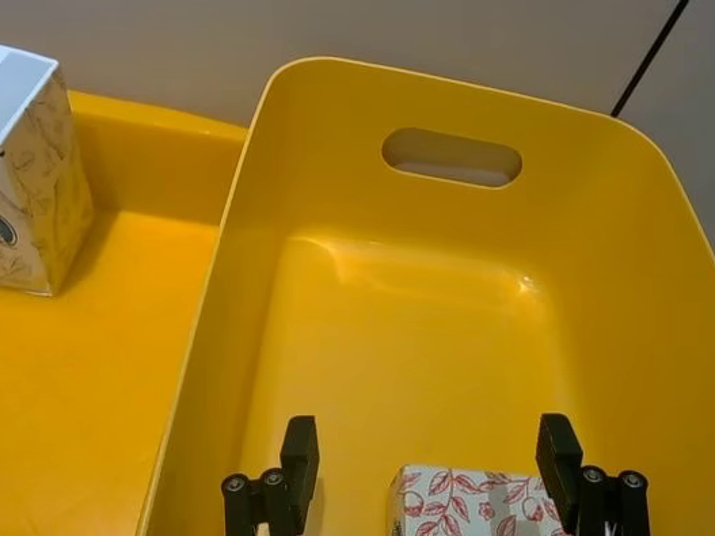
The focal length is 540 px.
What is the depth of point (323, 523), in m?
0.254
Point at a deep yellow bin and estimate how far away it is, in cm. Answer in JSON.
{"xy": [425, 312], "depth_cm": 32.9}
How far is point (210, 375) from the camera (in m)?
0.174
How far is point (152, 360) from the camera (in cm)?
27.4
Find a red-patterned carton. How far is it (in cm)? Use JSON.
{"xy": [440, 502], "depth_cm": 23.3}
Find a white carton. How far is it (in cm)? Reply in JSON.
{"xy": [23, 189], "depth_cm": 22.4}
